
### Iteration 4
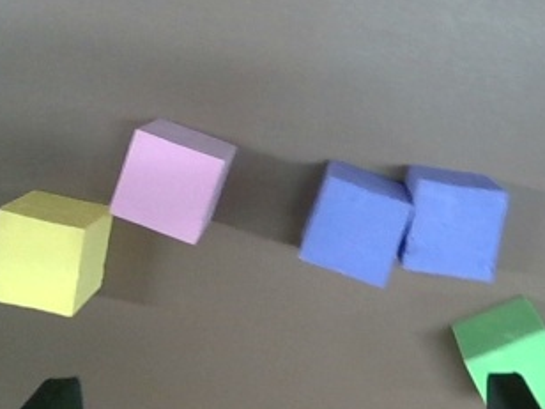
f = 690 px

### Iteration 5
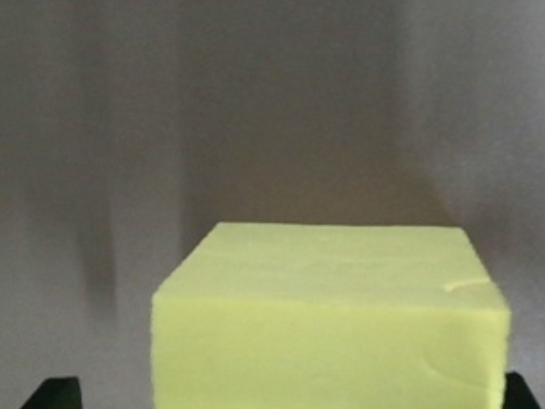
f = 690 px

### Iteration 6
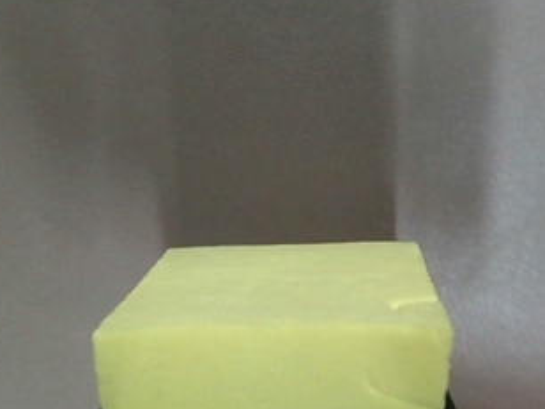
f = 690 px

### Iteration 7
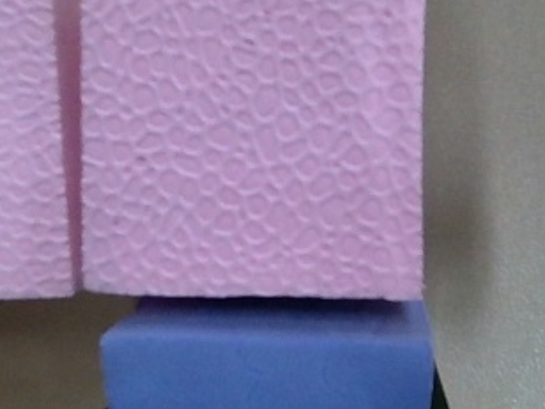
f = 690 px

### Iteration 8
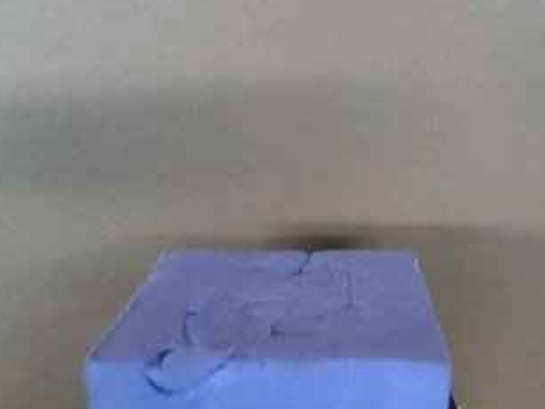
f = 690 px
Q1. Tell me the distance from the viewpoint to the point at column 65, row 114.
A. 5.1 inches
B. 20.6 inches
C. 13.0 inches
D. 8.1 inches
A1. D

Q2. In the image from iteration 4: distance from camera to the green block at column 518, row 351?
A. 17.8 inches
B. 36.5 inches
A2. A

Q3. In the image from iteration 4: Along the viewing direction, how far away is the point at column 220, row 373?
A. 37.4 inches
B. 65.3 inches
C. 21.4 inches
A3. C

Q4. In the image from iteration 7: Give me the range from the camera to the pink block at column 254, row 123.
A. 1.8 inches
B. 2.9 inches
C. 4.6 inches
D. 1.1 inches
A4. C

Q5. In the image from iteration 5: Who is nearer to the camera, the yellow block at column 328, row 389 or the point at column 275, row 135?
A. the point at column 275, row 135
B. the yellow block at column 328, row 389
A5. B

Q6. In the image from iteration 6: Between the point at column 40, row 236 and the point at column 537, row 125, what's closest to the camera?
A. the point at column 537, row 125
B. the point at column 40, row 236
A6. A

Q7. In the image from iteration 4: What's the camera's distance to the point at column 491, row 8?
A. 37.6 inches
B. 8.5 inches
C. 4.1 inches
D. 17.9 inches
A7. D

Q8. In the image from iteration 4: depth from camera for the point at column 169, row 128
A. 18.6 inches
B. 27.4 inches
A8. A

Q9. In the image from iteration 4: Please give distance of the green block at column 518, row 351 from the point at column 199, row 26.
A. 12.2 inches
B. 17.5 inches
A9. A

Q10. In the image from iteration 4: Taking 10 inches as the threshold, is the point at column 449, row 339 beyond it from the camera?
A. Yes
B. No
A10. A

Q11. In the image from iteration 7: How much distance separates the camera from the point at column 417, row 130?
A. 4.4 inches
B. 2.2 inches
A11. A

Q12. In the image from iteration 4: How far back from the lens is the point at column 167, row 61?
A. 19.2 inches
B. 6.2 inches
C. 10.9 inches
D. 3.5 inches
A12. A

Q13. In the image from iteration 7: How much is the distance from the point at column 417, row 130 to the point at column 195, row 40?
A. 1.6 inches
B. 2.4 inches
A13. A

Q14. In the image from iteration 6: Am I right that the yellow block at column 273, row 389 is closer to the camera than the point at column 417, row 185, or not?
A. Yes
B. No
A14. A

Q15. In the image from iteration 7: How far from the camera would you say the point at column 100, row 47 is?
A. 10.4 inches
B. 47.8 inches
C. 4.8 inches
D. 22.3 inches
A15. C

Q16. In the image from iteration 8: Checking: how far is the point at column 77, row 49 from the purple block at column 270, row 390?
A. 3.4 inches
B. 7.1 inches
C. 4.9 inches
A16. C

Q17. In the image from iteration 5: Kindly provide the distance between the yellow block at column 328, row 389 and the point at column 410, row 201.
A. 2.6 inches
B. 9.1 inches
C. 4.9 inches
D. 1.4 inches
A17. A

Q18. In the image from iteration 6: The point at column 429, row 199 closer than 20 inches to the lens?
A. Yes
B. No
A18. A

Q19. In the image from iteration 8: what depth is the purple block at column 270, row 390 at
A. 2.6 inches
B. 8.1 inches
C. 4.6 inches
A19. C

